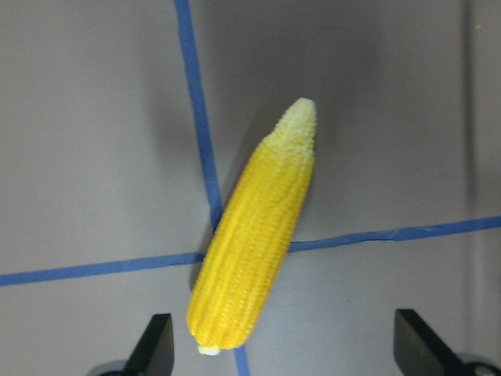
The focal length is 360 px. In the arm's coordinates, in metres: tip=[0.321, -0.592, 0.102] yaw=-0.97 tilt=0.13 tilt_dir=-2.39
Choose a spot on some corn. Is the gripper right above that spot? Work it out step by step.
Corn: pixel (254, 235)
Spot straight below the gripper: (269, 247)
Error right in the image ≈ -0.010 m
Error up in the image ≈ 0.009 m
Image right, in the arm's axes = (cos(yaw), sin(yaw)) = (cos(-0.97), sin(-0.97)) = (0.565, -0.825)
Image up, in the arm's axes = (-sin(yaw), cos(yaw)) = (0.825, 0.565)
Move = error right × image right + error up × image up = -0.010 × (0.565, -0.825) + 0.009 × (0.825, 0.565) = (0.002, 0.013) m
Target = tip + move = (0.321, -0.592) + (0.002, 0.013) = (0.323, -0.579) m
Distance to move = √(0.002² + 0.013²) = 0.013 m
Lined up (within 0.02 m)? 0.013 < 0.02, so yes
